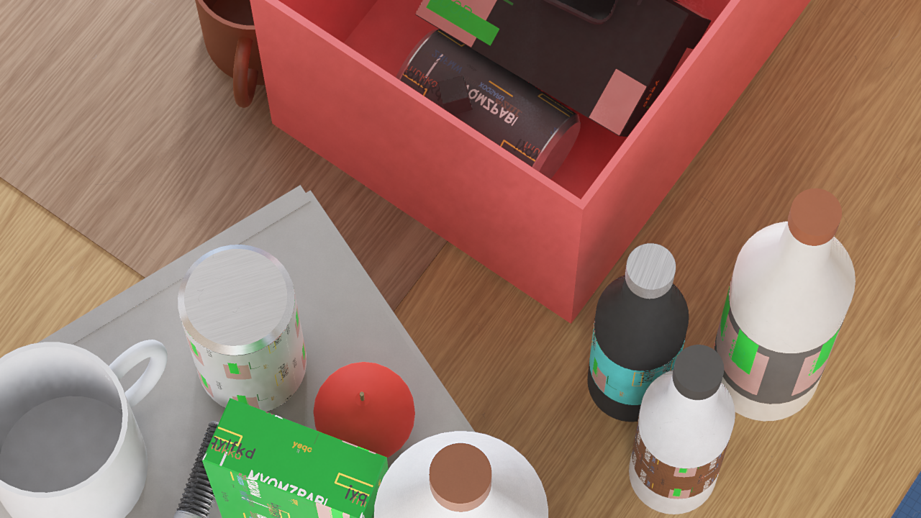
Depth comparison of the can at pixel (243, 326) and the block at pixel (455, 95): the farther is the block.
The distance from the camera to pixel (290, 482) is 1.4 meters.
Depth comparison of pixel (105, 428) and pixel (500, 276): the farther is pixel (500, 276).
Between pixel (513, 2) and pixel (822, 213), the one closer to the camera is pixel (822, 213).
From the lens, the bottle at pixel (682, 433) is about 1.7 meters away.
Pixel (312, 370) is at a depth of 1.6 meters.
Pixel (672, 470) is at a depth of 1.7 meters.
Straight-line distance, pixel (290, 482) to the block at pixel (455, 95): 0.5 meters.
